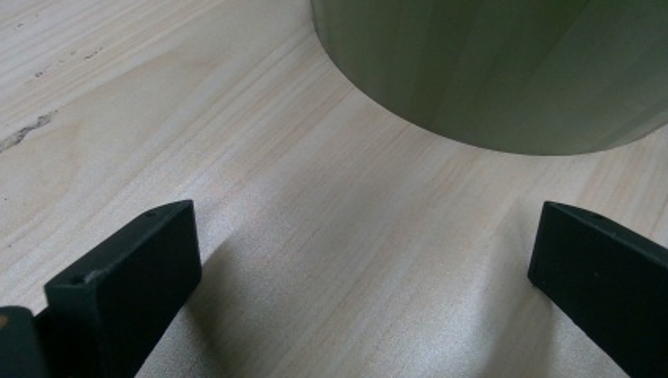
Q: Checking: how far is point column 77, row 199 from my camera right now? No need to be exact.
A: about 4 in
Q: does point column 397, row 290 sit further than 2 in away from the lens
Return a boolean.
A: true
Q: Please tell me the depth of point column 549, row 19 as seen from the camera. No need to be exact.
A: about 3 in
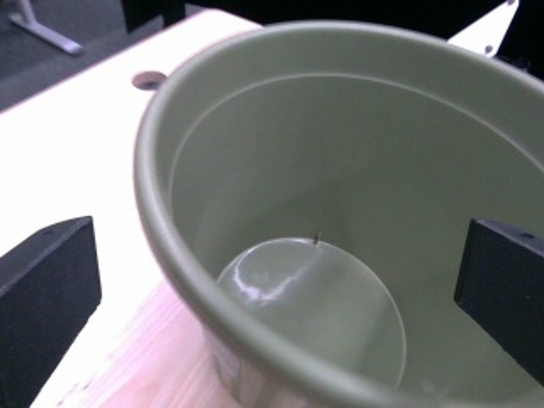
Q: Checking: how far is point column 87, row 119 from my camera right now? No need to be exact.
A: about 17 in
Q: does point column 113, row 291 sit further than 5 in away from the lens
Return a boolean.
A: true
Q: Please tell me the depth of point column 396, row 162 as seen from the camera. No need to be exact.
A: about 10 in
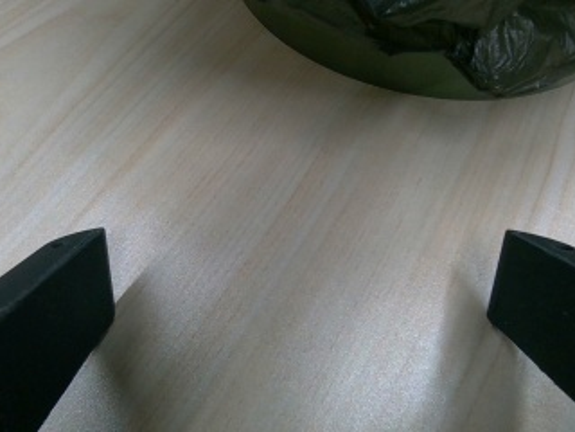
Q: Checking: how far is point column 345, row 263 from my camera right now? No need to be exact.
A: about 4 in
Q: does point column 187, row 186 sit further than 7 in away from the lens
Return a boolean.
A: false
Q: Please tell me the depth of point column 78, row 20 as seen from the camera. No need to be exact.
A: about 6 in
